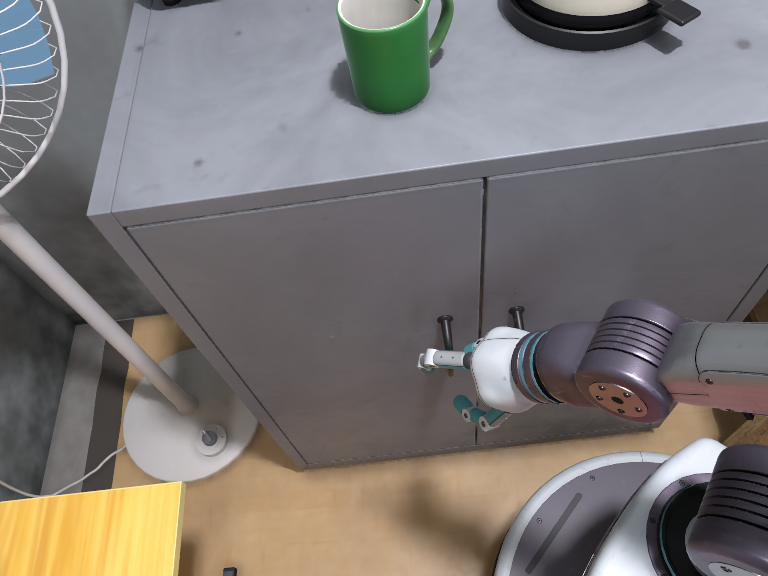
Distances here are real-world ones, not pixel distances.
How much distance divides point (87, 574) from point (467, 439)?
70.0 centimetres

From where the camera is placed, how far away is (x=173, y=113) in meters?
0.640

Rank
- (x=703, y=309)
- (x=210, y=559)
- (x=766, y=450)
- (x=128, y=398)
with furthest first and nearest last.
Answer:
1. (x=128, y=398)
2. (x=210, y=559)
3. (x=703, y=309)
4. (x=766, y=450)

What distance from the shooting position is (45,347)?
4.828 ft

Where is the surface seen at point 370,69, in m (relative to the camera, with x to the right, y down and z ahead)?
(-0.012, -0.197, 0.557)

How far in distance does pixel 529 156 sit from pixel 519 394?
213mm

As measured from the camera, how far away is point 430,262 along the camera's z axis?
0.691 metres

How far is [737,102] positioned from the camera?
560 mm

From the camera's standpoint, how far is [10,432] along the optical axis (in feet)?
4.308

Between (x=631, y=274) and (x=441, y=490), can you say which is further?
(x=441, y=490)

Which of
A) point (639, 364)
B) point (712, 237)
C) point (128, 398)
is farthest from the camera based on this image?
point (128, 398)

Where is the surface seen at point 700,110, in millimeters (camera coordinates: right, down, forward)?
(286, -160, 560)

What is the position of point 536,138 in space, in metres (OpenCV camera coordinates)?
(0.139, -0.136, 0.565)

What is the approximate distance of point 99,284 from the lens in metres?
1.465

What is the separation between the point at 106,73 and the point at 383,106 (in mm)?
605

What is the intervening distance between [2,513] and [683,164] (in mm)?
951

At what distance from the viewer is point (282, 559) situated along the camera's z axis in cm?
125.2

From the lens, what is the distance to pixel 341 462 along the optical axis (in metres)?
1.292

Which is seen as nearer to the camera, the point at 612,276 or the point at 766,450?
the point at 766,450

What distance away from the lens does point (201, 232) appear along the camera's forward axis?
0.614m

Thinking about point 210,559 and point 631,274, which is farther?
point 210,559

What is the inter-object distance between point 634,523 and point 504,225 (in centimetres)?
32.8

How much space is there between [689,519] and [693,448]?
2.95 inches
